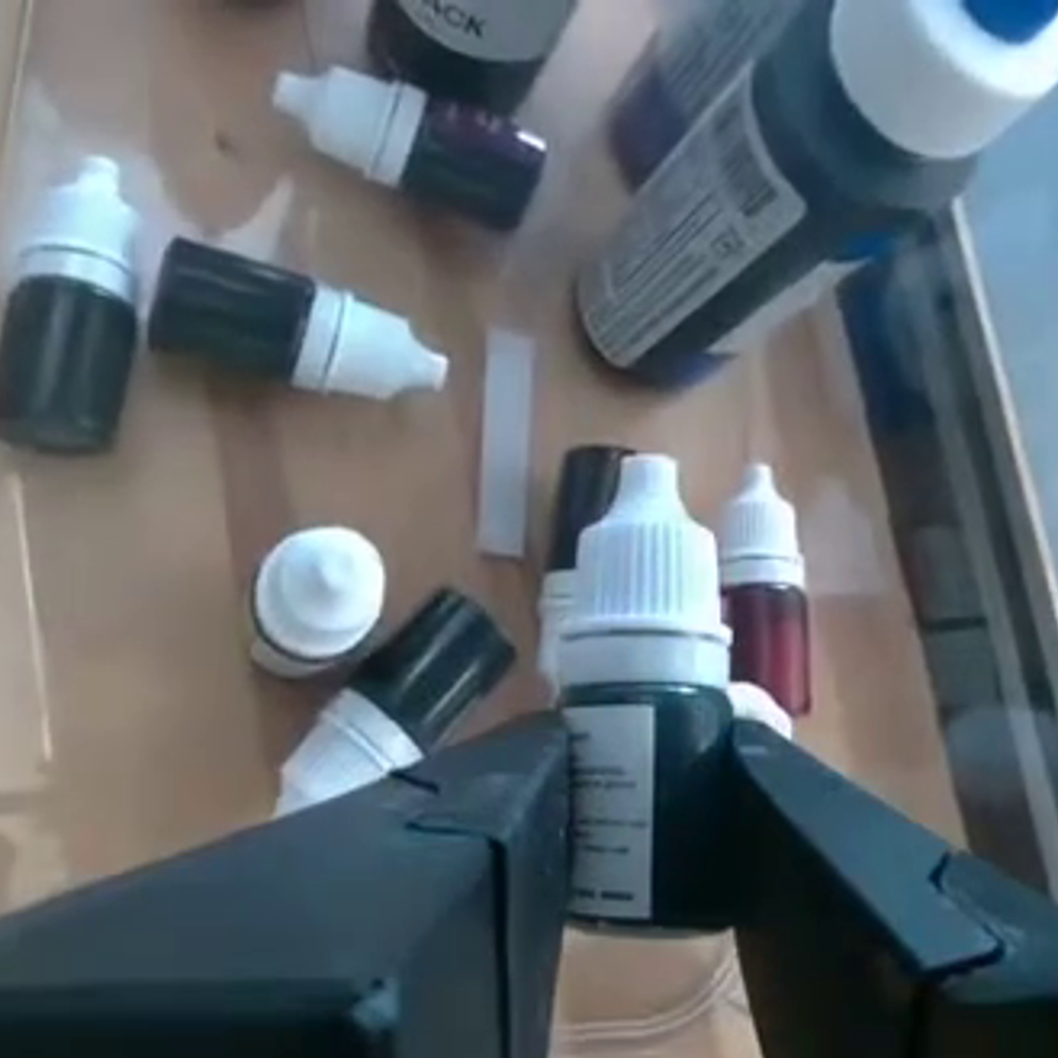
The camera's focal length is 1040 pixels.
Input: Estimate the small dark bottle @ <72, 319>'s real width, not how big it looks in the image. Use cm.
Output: ~1.9 cm
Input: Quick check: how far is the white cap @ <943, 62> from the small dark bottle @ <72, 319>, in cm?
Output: ~13.2 cm
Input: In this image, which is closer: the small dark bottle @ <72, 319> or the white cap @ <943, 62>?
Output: the white cap
